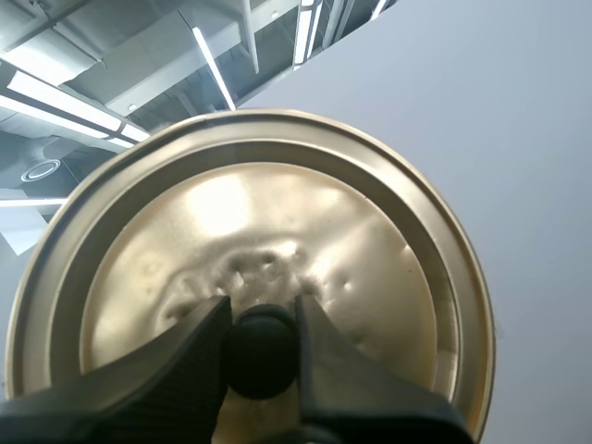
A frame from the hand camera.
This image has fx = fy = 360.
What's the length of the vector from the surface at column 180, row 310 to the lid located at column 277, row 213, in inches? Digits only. 2.1
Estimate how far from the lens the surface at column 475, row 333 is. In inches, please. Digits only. 5.5
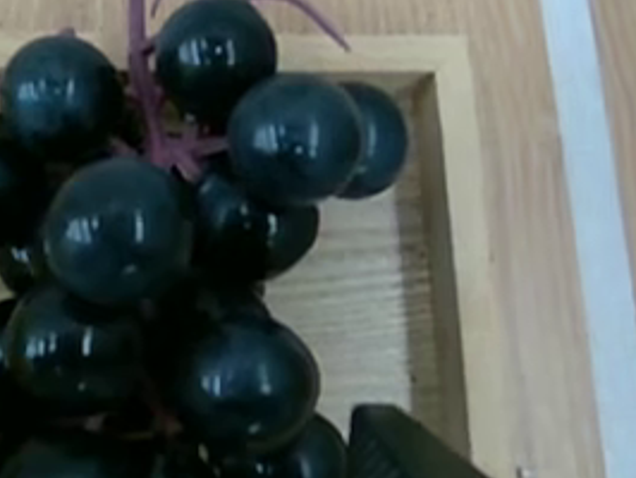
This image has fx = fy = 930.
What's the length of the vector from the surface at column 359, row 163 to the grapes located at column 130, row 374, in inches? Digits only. 1.9
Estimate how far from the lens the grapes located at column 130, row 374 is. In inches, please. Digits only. 5.5
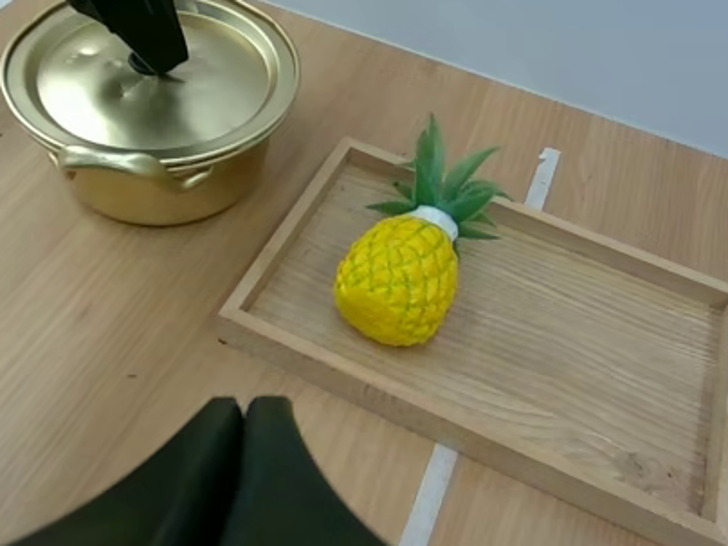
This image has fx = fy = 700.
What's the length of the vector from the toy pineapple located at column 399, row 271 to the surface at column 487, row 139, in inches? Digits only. 8.1
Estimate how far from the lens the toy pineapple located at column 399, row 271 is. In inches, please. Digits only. 13.5
